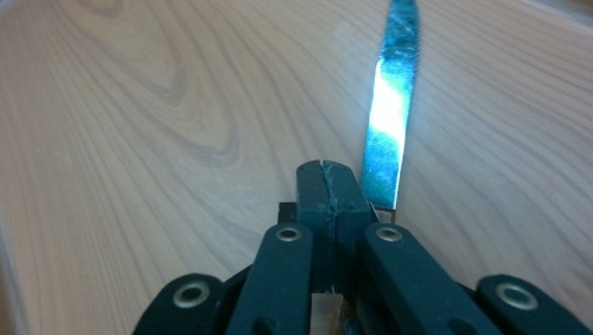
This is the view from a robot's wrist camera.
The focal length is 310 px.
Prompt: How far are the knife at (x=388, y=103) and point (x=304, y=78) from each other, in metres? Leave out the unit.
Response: 0.039

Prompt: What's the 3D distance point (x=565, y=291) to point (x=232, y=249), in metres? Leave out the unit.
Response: 0.106

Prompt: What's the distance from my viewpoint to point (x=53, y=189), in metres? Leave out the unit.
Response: 0.153

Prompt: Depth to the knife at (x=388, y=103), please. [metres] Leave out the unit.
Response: 0.120

